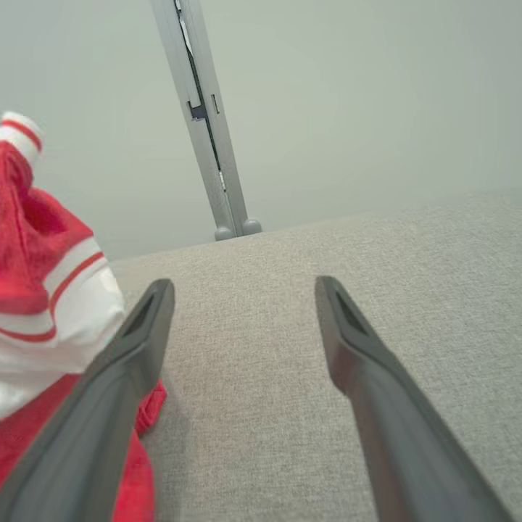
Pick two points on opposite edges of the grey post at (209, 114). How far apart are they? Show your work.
True size ~ 7.6 cm
Edges: (186, 121), (224, 111)
Size in pixels = sqrt((224 - 186)**2 + (121 - 111)**2) = 39 px
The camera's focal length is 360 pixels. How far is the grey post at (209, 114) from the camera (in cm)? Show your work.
Depth = focal length * true size / size in pixels = 360 * 7.6 / 39 = 70.2 cm
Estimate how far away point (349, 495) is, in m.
0.17
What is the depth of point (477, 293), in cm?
26.0
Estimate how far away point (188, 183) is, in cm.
73.9
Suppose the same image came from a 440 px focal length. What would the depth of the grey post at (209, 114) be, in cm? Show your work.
Depth = focal length * true size / size in pixels = 440 * 7.6 / 39 = 85.7 cm
